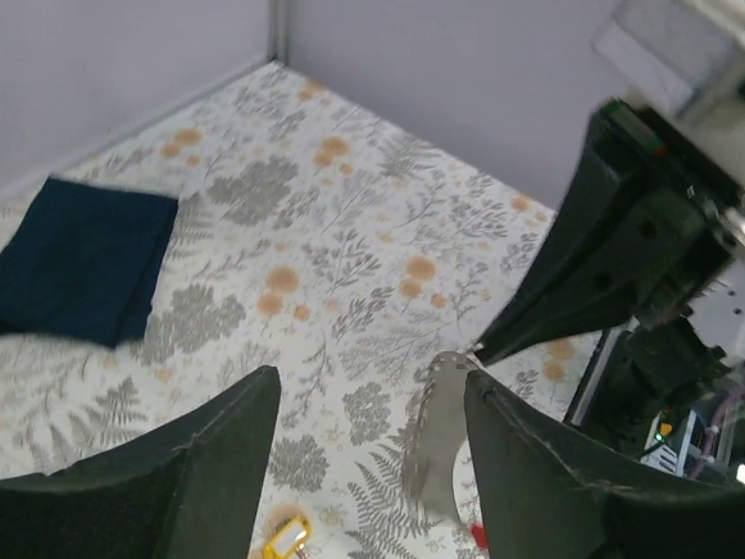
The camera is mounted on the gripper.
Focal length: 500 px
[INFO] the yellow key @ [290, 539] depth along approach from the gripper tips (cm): 4.9
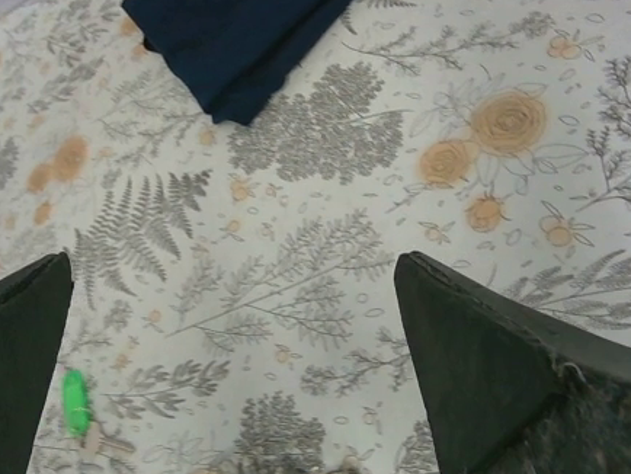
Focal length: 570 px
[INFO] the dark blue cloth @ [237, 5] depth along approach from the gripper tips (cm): 31.0
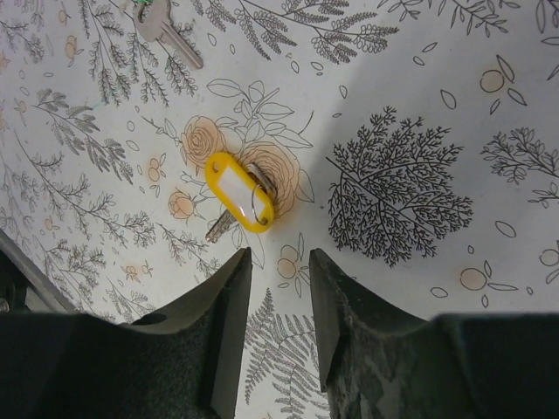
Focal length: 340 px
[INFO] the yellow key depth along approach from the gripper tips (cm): 3.2
